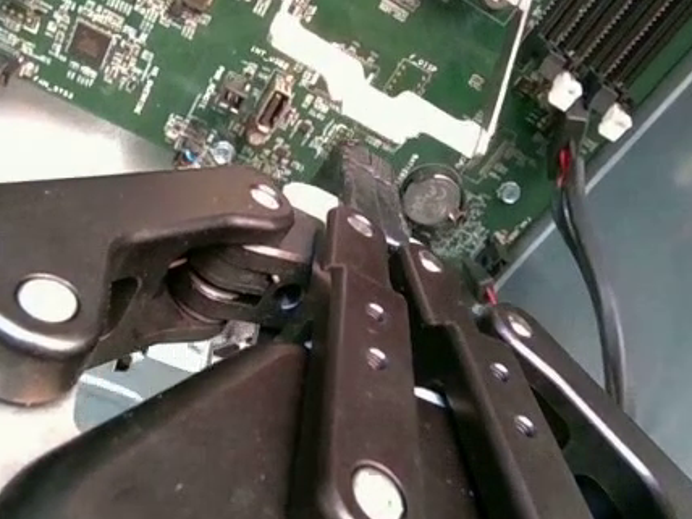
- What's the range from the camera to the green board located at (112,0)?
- 18.3 cm
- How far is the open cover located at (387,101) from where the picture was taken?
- 15.6 cm
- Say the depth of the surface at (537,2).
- 19.1 cm
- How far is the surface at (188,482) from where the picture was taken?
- 6.3 cm
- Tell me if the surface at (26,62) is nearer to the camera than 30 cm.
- yes
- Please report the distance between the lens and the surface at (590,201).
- 22.0 cm
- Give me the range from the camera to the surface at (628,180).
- 20.8 cm
